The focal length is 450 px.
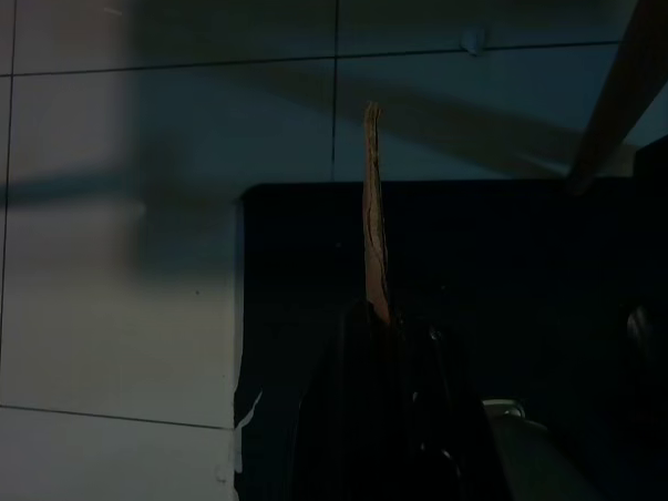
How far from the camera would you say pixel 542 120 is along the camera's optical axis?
2.127 feet

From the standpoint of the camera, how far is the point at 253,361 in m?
0.726

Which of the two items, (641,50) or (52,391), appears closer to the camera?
(641,50)

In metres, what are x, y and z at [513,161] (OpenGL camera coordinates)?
(0.263, 0.131, -0.654)

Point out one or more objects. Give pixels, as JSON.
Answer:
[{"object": "thin brown cardboard strip", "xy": [369, 206]}]

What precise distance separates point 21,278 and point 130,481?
415 mm

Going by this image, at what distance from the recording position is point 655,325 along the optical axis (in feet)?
1.974

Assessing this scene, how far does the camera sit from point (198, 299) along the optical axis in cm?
74.7

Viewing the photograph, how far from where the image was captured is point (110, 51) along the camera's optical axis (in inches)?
31.44

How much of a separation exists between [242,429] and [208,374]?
105 millimetres

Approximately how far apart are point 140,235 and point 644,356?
794 millimetres

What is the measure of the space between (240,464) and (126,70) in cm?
70.4

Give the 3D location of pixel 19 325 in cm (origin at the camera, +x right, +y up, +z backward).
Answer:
(-57.6, -13.7, -82.1)

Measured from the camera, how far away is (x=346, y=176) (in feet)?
2.320

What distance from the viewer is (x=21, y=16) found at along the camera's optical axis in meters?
0.828

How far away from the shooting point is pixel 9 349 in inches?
32.48

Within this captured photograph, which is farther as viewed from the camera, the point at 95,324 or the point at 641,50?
the point at 95,324
